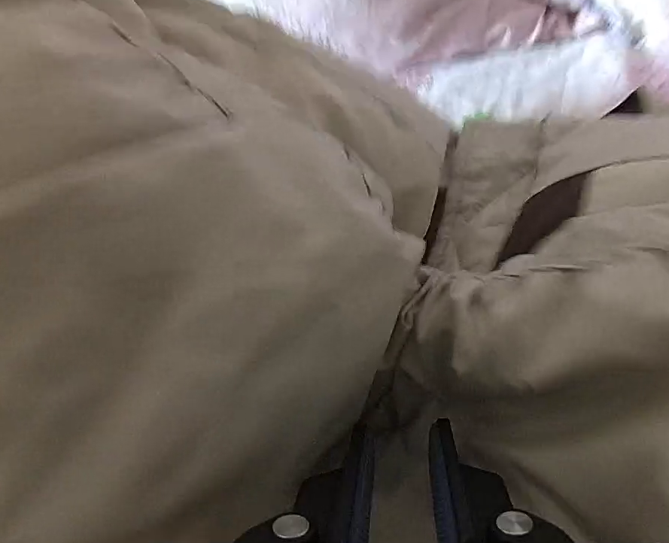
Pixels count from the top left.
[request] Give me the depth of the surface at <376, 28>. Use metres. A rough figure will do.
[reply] About 0.34 m.
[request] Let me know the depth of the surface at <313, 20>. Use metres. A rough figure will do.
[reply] About 0.35 m.
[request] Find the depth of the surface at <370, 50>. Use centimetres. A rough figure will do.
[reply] About 35 cm.
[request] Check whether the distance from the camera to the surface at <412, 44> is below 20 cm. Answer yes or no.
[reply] No.
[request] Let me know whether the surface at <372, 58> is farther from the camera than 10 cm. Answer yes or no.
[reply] Yes.
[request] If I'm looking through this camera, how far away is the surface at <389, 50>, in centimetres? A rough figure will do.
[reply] About 34 cm.
